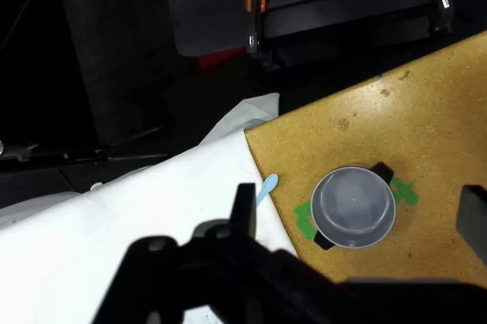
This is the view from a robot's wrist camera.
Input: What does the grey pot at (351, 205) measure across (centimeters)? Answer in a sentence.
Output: The true width of the grey pot at (351, 205) is 13.1 cm.
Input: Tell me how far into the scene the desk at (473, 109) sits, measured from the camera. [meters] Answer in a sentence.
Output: The distance from the camera to the desk at (473, 109) is 0.564 m.
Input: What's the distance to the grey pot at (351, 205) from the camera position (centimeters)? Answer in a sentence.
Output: The grey pot at (351, 205) appears at a camera distance of 61.3 cm.
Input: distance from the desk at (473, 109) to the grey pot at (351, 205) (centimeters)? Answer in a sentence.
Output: Taking depth into account, the desk at (473, 109) and the grey pot at (351, 205) are 23.8 cm apart.
